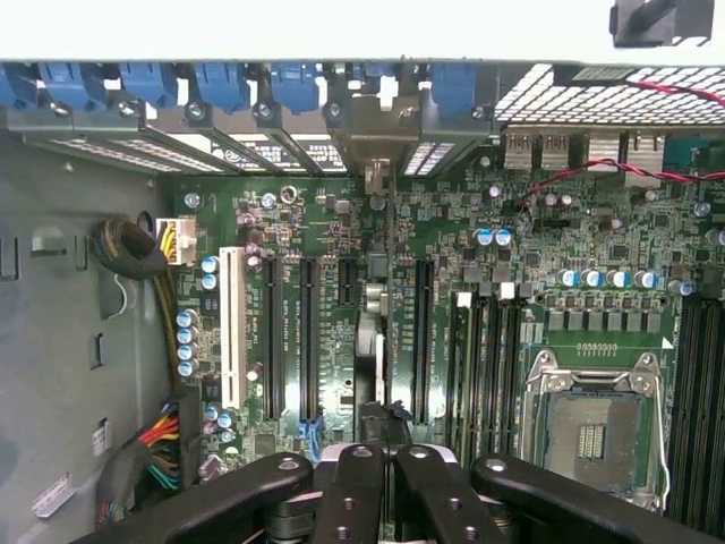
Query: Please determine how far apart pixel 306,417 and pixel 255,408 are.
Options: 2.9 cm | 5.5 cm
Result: 2.9 cm
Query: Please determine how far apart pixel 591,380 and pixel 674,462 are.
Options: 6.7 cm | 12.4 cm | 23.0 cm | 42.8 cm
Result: 6.7 cm
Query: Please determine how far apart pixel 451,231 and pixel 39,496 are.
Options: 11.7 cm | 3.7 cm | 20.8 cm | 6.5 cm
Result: 20.8 cm
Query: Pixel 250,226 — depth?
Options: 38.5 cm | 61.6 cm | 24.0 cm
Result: 24.0 cm
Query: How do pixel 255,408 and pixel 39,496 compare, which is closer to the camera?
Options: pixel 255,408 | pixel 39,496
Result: pixel 39,496
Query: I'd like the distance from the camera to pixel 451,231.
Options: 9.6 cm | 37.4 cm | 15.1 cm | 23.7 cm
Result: 23.7 cm
